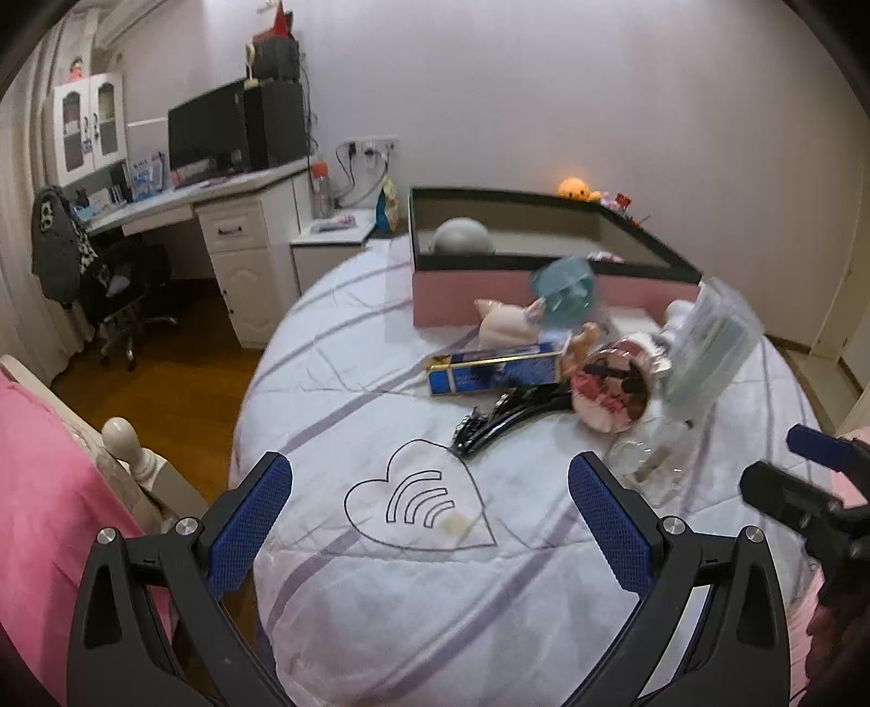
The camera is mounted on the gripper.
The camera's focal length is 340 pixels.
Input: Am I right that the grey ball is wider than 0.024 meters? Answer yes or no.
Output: yes
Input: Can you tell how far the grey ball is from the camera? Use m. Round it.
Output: 0.23 meters
